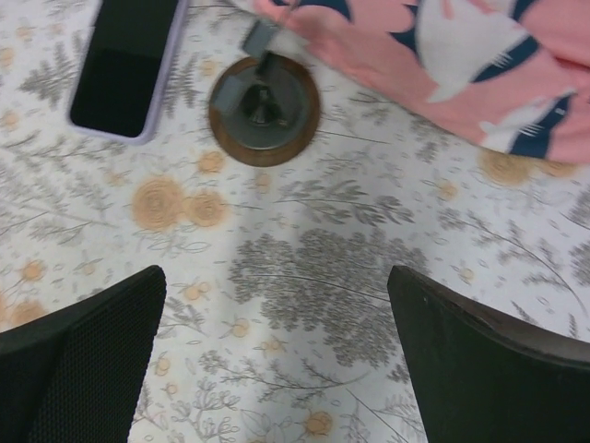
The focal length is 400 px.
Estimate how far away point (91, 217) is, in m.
0.330
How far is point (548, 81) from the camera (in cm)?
26.0
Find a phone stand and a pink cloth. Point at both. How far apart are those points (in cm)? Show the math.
Phone stand: pixel (257, 108), depth ≈ 31.7 cm
Pink cloth: pixel (535, 74), depth ≈ 25.9 cm
Offset in the image plane ≈ 18.5 cm
Depth offset = 31.7 − 25.9 = 5.8 cm
Total distance = √(offset in the image plane² + depth offset²) = √(18.5² + 5.8²) = 19.4 cm
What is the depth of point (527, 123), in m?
0.284
